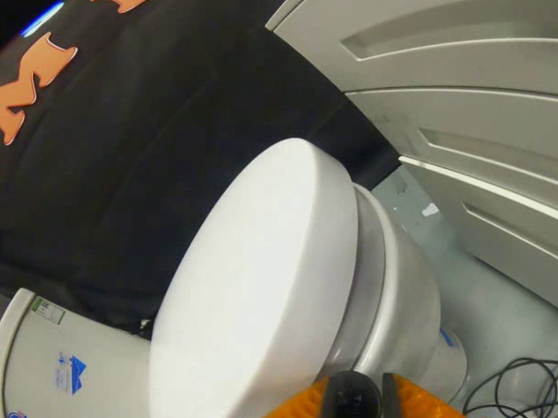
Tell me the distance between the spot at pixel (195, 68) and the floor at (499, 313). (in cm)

96.0

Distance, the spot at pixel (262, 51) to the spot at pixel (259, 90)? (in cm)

13.9

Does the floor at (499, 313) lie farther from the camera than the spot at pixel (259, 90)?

No.

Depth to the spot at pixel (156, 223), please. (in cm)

96.1

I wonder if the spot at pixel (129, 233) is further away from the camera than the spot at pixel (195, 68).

Yes.

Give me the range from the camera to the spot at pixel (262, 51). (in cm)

76.2

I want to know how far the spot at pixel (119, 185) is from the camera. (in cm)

85.3

